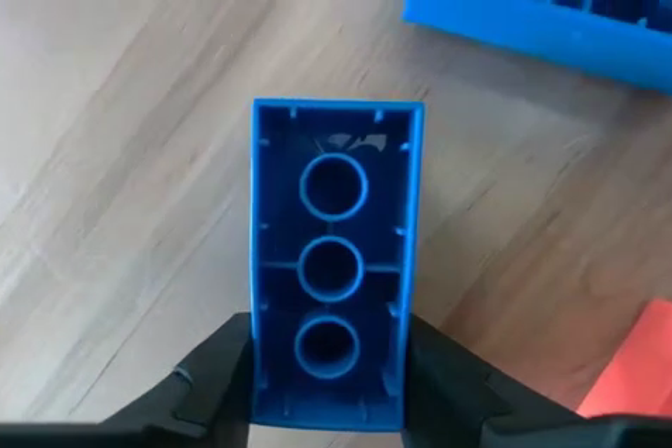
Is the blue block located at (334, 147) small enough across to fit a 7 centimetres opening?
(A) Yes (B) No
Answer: (A) Yes
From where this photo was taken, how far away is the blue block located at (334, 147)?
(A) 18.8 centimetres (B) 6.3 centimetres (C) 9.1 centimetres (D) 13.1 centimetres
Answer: (C) 9.1 centimetres
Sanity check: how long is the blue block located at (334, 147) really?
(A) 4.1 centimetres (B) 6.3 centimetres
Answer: (B) 6.3 centimetres
